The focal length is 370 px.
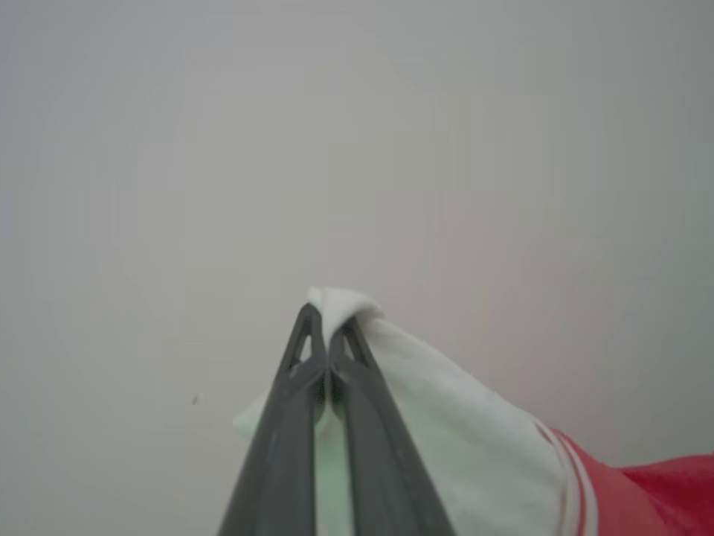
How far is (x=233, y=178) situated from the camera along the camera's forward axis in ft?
0.894

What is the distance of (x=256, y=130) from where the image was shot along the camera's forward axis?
270 millimetres

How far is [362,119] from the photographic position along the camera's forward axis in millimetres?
283

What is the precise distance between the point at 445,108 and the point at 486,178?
0.066m

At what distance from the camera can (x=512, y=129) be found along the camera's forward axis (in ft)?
1.004

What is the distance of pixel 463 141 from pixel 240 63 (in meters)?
0.191

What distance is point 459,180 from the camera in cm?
29.4

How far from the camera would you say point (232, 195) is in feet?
0.908

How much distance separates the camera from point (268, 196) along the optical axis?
0.917 ft

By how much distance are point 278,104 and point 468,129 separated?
6.06 inches

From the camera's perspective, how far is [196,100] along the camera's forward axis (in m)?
0.265

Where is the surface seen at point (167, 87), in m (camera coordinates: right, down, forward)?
(-0.149, -0.142, 0.263)

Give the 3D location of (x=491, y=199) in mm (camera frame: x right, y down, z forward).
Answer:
(107, -56, 302)

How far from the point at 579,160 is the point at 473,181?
0.104 meters

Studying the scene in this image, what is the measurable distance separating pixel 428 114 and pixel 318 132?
0.090 meters

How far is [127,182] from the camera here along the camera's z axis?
26.6cm

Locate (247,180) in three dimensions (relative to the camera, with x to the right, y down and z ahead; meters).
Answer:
(-0.087, -0.069, 0.274)
